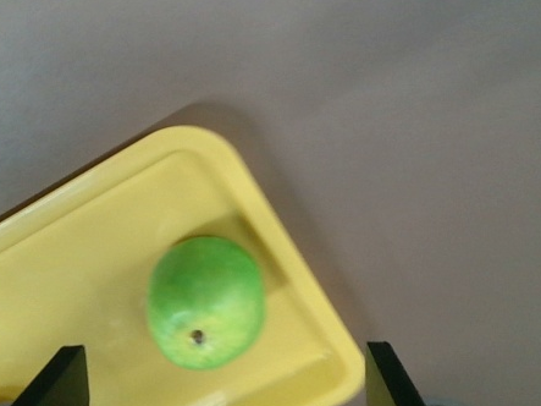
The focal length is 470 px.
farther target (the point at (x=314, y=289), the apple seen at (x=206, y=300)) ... the point at (x=314, y=289)
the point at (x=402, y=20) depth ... 28 cm
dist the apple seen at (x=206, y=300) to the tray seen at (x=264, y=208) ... 7 cm
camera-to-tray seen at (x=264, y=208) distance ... 30 cm
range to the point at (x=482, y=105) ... 31 cm
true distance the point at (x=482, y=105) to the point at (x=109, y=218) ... 26 cm
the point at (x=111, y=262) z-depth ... 33 cm
